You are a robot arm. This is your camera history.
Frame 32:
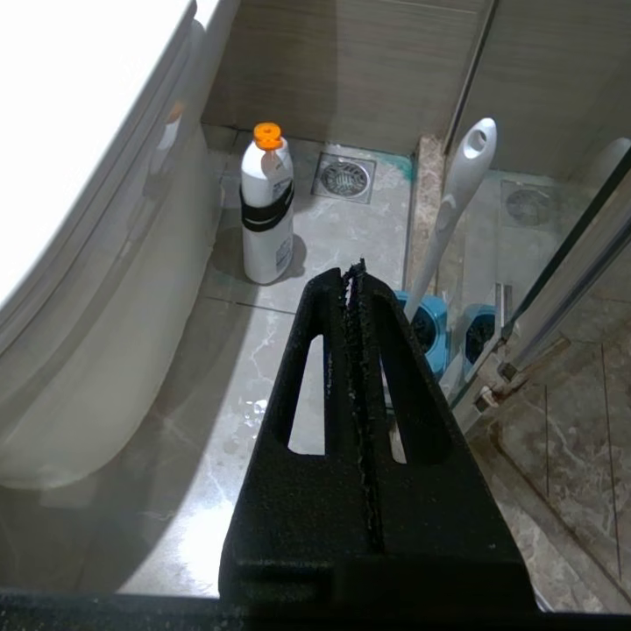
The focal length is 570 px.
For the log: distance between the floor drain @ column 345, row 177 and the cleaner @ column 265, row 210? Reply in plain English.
Estimated: 30.4 centimetres.
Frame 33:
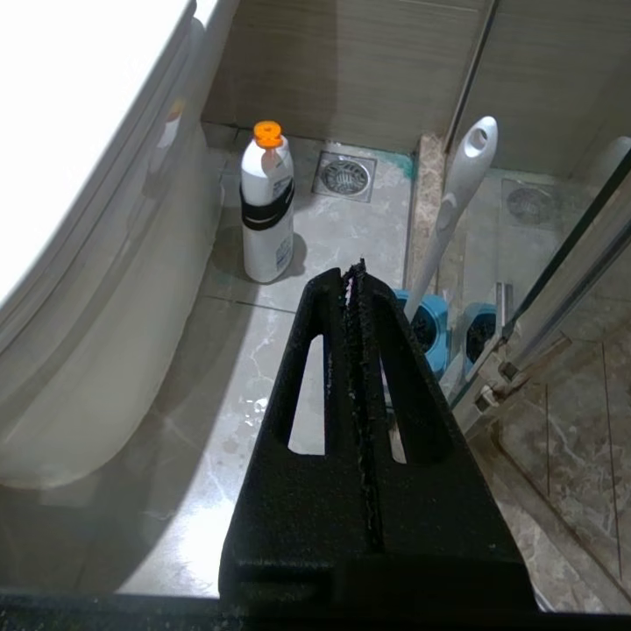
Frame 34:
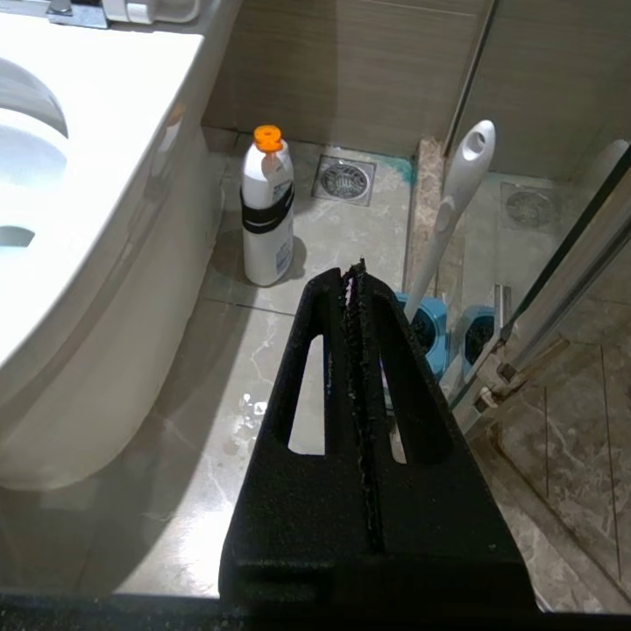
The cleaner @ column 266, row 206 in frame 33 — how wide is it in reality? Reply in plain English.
I'd estimate 6.8 centimetres.
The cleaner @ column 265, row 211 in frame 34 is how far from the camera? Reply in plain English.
Roughly 70.9 centimetres from the viewpoint.
